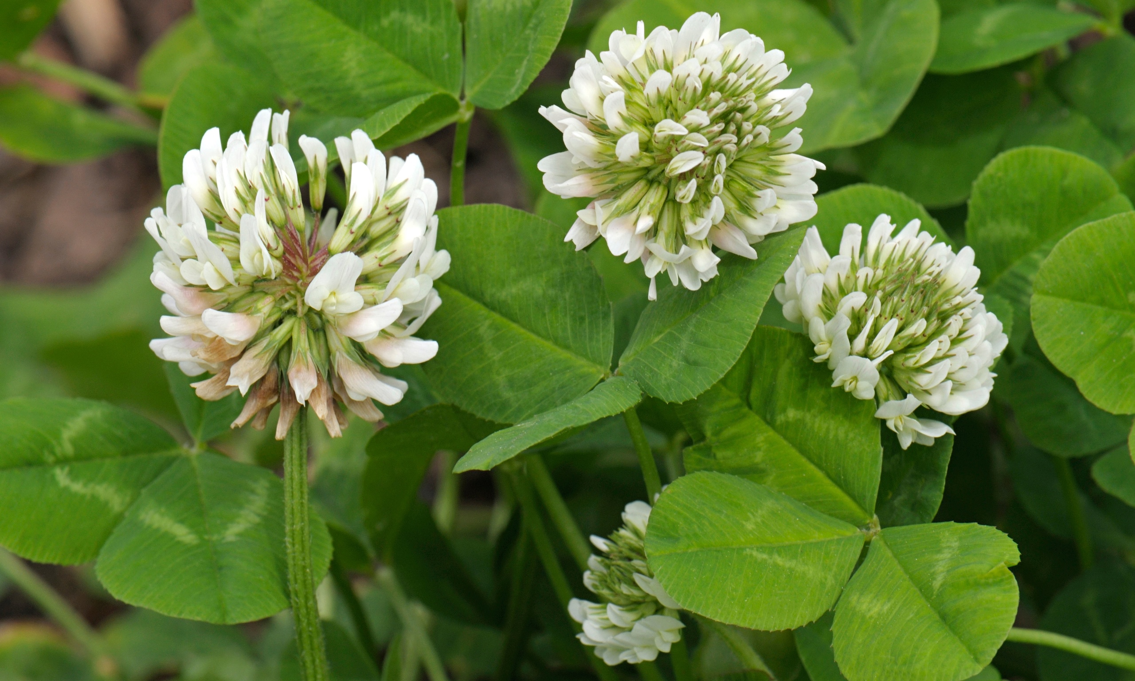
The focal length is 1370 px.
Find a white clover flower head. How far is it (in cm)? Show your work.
Pixel: (295, 275)
Endpoints: (191, 150), (400, 397)
Apparent size = √((400 − 191)² + (397 − 150)²) = 324 px
Actual size ≈ 2.3 cm
Depth = focal length × actual size ÷ apparent size = 1370 × 2.3 ÷ 324 = 9.7 cm
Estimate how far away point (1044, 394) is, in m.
0.117
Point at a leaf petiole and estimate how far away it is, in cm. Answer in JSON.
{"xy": [643, 455], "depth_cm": 10.3}
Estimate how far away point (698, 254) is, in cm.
9.5
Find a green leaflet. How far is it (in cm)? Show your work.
Pixel: (207, 544)
Endpoints: (100, 557), (325, 530)
Apparent size = √((325 − 100)² + (557 − 530)²) = 227 px
Actual size ≈ 1.8 cm
Depth = focal length × actual size ÷ apparent size = 1370 × 1.8 ÷ 227 = 10.9 cm
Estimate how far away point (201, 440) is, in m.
0.117
